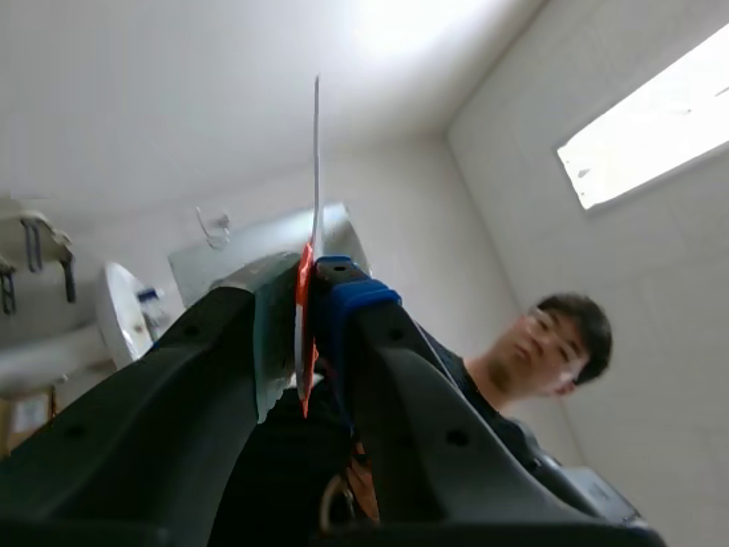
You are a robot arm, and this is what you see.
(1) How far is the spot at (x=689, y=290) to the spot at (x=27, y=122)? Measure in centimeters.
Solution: 202 cm
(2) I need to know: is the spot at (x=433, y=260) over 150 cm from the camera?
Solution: Yes
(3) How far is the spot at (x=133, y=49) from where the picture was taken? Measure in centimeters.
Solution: 128 cm
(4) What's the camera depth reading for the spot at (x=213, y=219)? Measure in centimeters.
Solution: 239 cm
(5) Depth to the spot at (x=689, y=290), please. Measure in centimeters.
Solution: 162 cm
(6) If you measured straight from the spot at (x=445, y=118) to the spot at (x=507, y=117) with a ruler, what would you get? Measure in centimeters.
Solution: 41 cm
